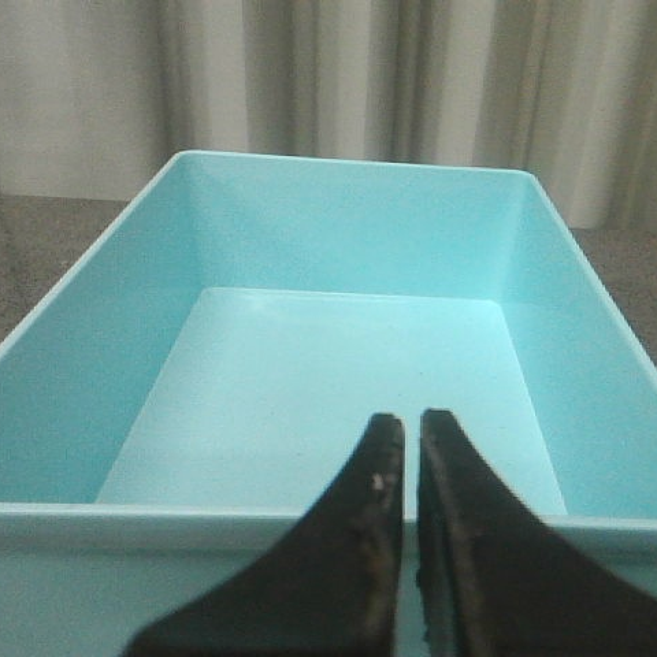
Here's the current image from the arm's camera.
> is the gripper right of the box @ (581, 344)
Nope
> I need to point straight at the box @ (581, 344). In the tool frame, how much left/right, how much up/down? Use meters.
right by 0.086, down by 0.062
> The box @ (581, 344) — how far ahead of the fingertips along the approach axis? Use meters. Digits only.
0.200
